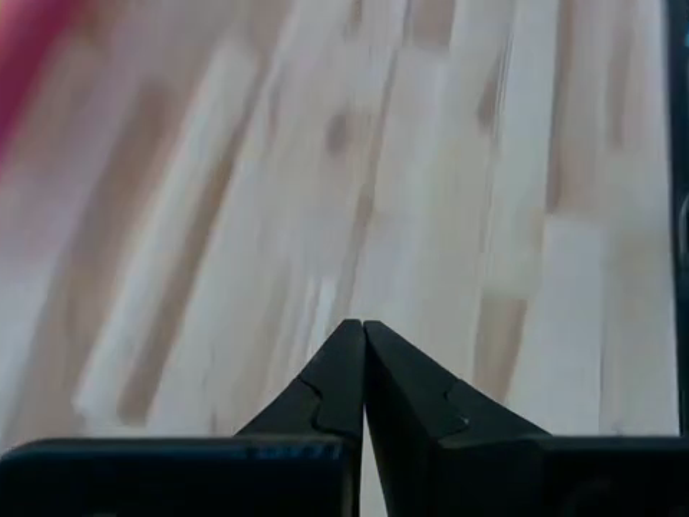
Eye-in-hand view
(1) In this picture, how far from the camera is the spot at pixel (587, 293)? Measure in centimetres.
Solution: 31.7 cm
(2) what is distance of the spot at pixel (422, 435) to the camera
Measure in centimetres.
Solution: 6.3 cm
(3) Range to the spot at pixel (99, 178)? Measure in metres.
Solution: 0.305 m
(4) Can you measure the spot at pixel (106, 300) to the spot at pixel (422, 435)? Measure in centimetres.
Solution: 26.5 cm
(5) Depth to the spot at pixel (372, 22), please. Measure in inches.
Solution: 15.0 in
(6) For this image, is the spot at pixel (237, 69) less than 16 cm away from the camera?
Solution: no
